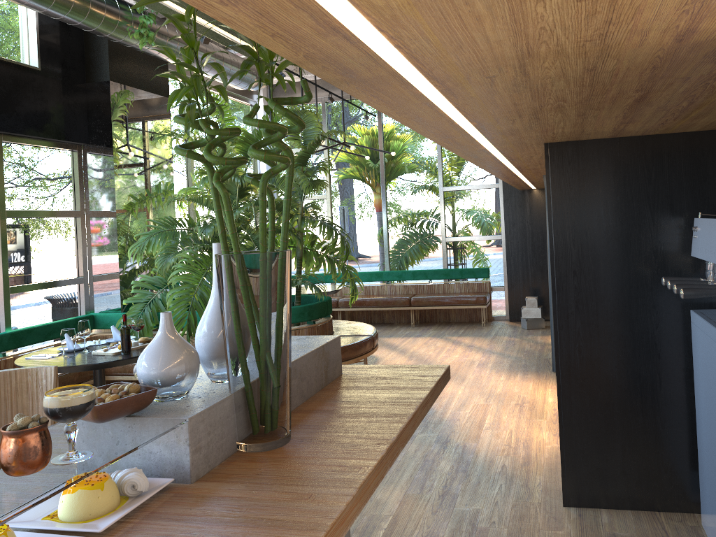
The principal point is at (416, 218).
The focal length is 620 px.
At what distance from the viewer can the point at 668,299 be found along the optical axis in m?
3.32

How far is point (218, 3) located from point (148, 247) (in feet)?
19.5

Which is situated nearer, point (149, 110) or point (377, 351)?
point (149, 110)

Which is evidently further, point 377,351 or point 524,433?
point 377,351

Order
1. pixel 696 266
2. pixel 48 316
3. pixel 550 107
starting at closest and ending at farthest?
pixel 550 107 → pixel 696 266 → pixel 48 316

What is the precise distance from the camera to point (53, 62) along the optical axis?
617cm

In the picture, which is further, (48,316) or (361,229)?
(361,229)

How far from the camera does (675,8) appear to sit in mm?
1243

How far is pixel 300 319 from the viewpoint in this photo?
6.18m

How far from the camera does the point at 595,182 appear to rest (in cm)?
340

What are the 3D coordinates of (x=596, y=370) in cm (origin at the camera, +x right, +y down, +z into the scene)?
(99, 83, 340)

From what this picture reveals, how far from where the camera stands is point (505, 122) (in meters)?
2.63

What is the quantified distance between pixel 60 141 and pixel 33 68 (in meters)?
0.76

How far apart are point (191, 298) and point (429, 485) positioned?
368cm

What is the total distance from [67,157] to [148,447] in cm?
597

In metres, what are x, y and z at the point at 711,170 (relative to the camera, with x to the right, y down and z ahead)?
(1.55, -0.26, 3.26)

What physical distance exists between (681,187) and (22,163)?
19.1 ft

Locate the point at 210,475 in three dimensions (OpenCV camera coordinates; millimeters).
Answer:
(-493, 611, 1481)

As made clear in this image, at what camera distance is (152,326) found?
6.15 meters

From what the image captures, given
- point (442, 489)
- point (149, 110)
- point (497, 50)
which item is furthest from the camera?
point (149, 110)

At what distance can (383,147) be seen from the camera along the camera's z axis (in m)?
10.2

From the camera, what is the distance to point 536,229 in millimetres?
9489

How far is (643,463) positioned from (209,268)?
457cm
